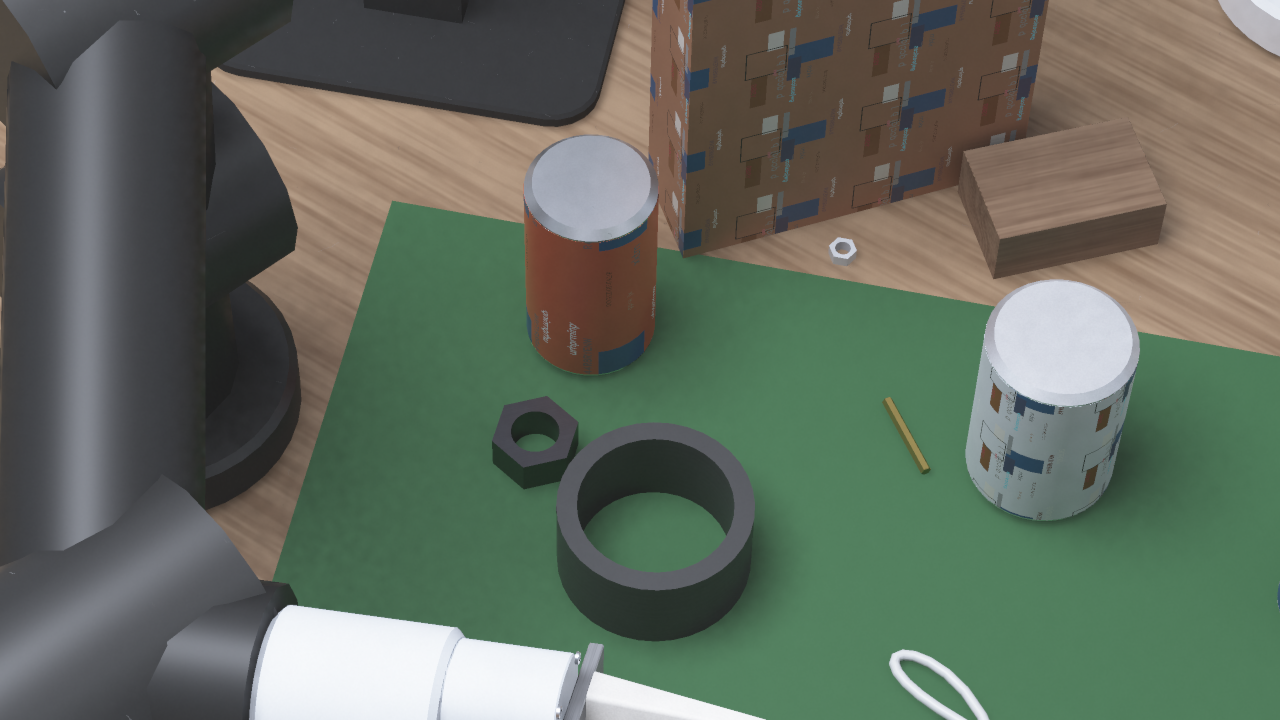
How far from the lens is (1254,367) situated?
1.770 meters

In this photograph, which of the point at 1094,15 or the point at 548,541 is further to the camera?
the point at 1094,15

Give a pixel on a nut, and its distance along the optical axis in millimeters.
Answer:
(529, 423), 1732 millimeters

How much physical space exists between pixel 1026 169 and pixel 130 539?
0.644 metres

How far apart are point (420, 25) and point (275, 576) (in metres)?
0.351

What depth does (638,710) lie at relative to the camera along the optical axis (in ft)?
4.322

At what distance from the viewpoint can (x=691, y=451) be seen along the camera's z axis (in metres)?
1.683

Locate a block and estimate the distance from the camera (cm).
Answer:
(1061, 197), 178.7 cm

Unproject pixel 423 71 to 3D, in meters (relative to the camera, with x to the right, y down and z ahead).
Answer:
(-0.117, -0.156, 1.862)

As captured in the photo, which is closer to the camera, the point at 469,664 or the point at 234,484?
the point at 469,664

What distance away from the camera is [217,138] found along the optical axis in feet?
5.211

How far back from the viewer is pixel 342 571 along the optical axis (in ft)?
5.553

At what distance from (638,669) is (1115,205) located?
0.358 meters

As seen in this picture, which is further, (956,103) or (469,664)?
(956,103)

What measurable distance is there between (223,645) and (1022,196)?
2.072 ft

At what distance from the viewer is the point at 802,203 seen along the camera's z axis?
5.903 ft

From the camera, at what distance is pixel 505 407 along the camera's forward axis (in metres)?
1.725

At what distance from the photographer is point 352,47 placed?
6.138ft

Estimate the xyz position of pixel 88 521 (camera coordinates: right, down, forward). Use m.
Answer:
(-0.212, 0.062, 1.327)
